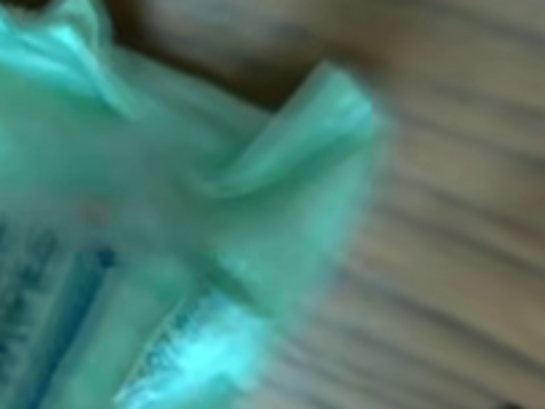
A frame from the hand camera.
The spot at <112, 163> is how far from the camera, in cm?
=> 9.9cm
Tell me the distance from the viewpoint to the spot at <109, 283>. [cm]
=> 9.5cm
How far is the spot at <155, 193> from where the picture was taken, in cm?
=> 10.0cm
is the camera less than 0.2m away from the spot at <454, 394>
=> Yes
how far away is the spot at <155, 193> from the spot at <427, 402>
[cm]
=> 6.2cm
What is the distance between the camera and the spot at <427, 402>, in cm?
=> 13.9cm
